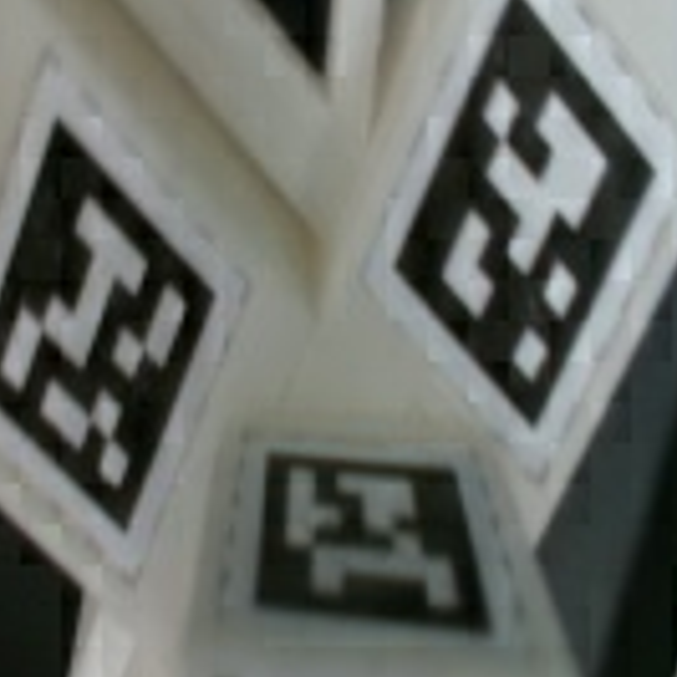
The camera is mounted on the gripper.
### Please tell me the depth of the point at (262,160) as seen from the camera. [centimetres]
9.4 centimetres.

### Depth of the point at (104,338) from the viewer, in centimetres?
8.7 centimetres.

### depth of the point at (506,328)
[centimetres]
9.1 centimetres.

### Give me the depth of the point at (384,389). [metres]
0.092 metres.

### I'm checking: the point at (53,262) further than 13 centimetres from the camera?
No.

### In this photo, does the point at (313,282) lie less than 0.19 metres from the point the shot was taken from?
Yes.

